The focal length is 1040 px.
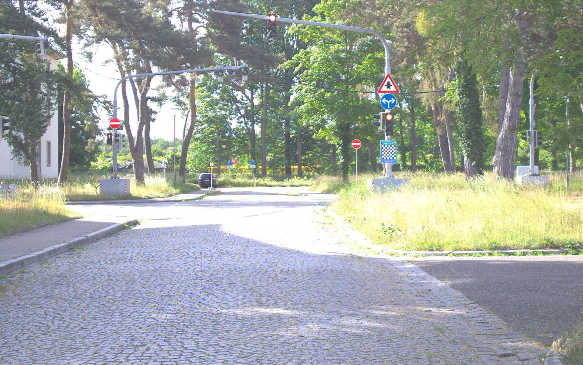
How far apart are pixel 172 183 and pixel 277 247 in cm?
4223

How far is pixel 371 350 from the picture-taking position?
885 cm

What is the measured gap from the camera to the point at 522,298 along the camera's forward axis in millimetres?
12232

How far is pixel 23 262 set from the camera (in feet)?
54.1

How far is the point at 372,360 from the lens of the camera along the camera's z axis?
329 inches

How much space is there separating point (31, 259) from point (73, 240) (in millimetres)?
4448

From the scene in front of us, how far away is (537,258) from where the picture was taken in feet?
58.9

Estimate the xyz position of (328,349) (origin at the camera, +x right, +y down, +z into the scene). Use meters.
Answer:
(0.33, 1.45, 8.87)

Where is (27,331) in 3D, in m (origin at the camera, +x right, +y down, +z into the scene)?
(-2.51, 1.45, 9.97)

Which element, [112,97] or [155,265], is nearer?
[155,265]

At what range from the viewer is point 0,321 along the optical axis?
10.7 m

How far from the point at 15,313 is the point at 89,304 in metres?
0.85

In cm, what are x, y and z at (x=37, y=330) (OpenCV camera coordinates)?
(-243, 145, 1005)

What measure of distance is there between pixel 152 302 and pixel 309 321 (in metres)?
2.14

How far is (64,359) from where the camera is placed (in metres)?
8.38

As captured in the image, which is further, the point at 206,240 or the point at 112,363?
the point at 206,240

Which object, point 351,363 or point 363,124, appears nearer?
point 351,363

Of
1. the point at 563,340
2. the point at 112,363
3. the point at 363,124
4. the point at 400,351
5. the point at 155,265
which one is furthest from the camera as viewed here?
the point at 363,124

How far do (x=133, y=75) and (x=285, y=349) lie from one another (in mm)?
54089

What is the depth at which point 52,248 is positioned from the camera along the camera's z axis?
19609mm

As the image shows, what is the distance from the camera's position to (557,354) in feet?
29.1

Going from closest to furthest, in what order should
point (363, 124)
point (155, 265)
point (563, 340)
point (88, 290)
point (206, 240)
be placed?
point (563, 340) < point (88, 290) < point (155, 265) < point (206, 240) < point (363, 124)

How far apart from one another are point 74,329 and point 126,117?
45771 mm
